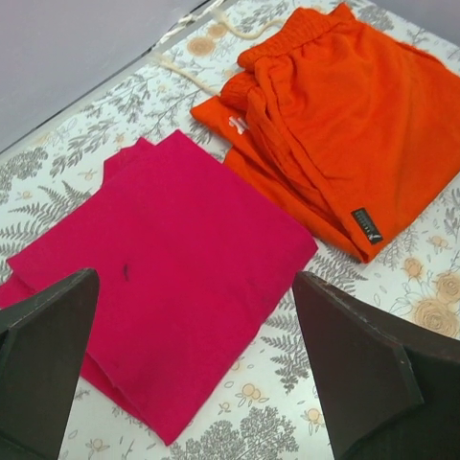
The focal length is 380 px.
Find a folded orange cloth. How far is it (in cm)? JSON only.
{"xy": [359, 115], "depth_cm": 42.1}
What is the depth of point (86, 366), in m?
0.34
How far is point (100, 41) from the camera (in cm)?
48.5
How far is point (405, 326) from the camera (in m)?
0.09
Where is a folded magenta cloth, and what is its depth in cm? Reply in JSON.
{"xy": [168, 259], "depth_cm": 37.2}
